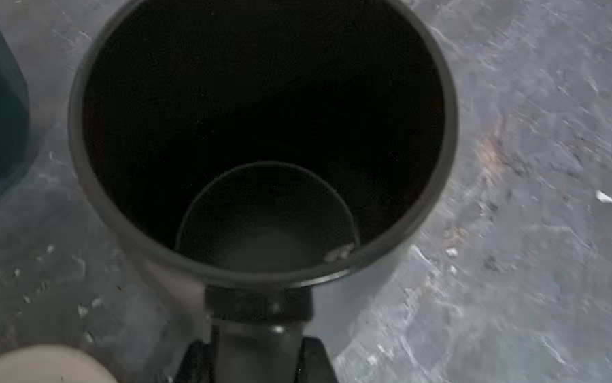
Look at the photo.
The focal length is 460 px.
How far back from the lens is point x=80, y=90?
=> The camera is 8.3 centimetres from point x=80, y=90.
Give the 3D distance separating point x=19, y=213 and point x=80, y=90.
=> Roughly 13.0 centimetres.
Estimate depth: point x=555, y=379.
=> I'd say 21.0 centimetres.
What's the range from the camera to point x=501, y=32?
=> Depth: 26.4 centimetres.
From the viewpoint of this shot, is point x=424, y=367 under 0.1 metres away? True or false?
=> False
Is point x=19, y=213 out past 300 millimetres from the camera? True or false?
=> False
